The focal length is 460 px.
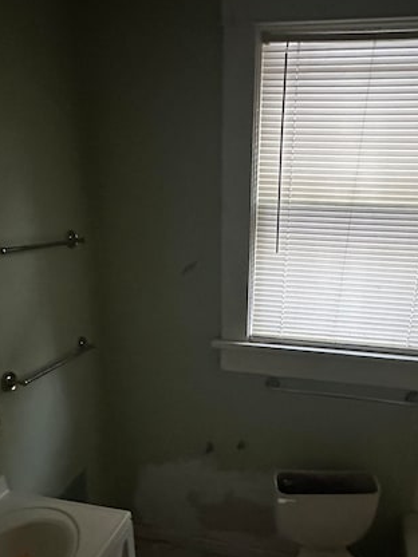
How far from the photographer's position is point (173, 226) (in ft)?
6.17

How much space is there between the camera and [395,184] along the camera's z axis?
1627mm

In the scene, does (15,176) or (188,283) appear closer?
(15,176)

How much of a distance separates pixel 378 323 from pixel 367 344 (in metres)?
0.09

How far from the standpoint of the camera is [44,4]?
1726mm

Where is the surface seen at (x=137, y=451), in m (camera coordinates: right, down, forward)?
(-0.34, 0.83, 2.08)

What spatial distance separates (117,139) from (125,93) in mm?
156

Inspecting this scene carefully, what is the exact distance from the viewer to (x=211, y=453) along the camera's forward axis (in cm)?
197

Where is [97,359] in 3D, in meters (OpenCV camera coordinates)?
(-0.49, 0.37, 2.03)

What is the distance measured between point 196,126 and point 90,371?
1.05 metres

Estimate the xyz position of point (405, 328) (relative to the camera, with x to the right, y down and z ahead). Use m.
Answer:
(0.74, 0.19, 1.68)

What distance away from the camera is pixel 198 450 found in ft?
6.54

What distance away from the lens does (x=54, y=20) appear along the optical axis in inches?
69.7

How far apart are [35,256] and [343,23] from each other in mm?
1227

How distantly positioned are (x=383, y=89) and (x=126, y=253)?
1085 millimetres

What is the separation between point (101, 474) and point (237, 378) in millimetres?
819

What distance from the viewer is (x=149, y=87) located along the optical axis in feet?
6.04

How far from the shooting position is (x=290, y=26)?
166 centimetres

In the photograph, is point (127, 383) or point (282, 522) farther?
point (127, 383)

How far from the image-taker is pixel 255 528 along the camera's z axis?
1949 mm

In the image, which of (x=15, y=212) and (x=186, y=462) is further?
(x=186, y=462)
